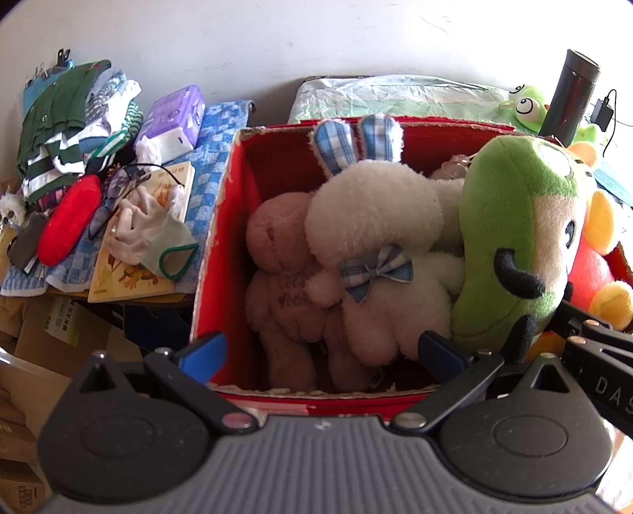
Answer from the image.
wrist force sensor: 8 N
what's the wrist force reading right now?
The wrist force sensor reads 8 N.
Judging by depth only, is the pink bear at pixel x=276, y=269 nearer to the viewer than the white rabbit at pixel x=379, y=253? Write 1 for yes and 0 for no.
0
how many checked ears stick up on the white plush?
two
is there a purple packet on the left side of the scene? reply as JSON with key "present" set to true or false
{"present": true}
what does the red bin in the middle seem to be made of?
cardboard, it seems
